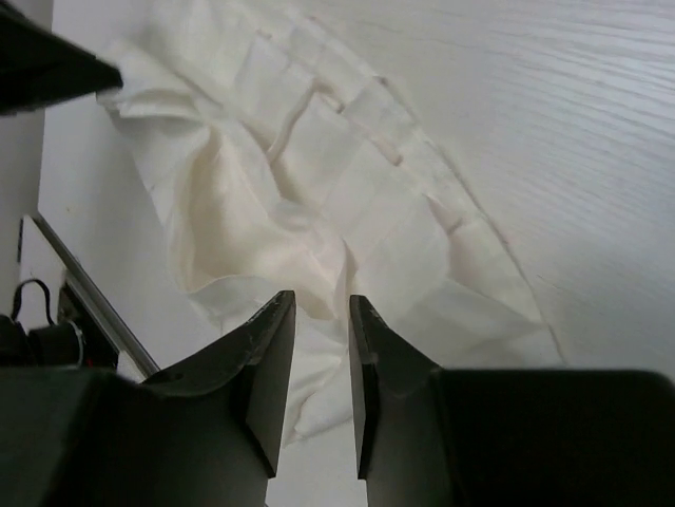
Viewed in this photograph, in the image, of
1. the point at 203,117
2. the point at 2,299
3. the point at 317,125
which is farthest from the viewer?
the point at 2,299

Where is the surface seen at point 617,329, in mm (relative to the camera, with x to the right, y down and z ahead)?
(127, 31, 186)

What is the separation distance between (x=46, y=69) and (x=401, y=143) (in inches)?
10.62

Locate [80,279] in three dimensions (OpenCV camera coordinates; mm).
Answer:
(-372, 28, 591)

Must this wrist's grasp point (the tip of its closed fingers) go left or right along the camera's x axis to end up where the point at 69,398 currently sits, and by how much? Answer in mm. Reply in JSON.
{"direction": "left", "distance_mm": 17}

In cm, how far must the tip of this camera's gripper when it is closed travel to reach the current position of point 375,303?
12.3

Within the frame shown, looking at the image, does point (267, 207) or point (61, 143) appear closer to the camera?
point (267, 207)

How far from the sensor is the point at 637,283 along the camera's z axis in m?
0.180

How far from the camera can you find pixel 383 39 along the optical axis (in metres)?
0.251

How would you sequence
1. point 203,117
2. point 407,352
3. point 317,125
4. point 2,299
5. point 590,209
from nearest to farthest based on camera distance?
point 407,352, point 590,209, point 317,125, point 203,117, point 2,299

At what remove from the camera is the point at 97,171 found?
1.723 feet

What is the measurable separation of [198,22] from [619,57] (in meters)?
0.336

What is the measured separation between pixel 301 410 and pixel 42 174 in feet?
2.022

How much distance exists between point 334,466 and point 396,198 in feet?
0.660

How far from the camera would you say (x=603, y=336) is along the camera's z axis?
0.190 meters

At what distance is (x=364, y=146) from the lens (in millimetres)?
265

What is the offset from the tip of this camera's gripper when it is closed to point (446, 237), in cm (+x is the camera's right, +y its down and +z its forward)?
(6.8, -2.9, 8.3)

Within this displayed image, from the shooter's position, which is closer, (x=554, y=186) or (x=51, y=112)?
(x=554, y=186)

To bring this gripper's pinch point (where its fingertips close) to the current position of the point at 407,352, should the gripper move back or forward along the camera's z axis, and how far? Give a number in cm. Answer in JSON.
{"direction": "back", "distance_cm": 5.4}

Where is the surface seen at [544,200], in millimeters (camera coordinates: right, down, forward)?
(102, -29, 202)

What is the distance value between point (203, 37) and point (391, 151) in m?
0.231

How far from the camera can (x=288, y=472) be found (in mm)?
339

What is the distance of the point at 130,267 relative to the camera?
49.0 centimetres

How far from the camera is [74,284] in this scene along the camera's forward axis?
60.0cm

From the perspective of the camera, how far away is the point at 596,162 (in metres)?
0.186

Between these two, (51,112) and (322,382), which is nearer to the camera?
(322,382)

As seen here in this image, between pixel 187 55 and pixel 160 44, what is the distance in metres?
0.052
